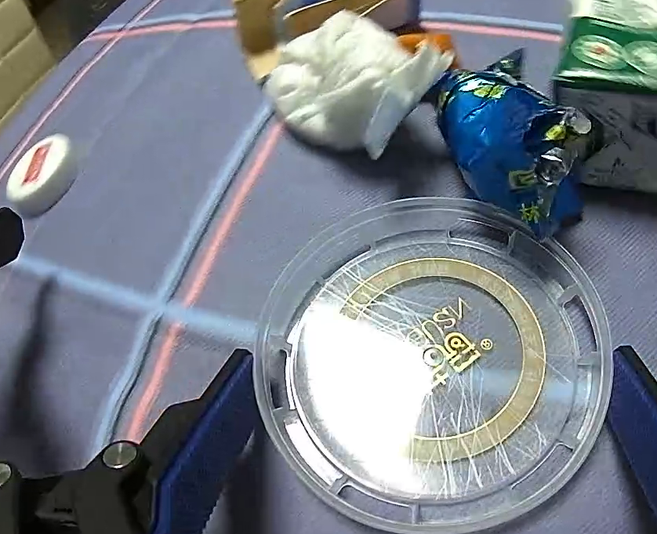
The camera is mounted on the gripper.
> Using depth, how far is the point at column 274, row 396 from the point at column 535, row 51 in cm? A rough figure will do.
18 cm
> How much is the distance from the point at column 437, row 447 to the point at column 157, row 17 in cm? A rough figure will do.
30 cm
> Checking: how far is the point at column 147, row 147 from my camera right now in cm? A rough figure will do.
20 cm
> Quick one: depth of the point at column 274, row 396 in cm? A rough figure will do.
12 cm
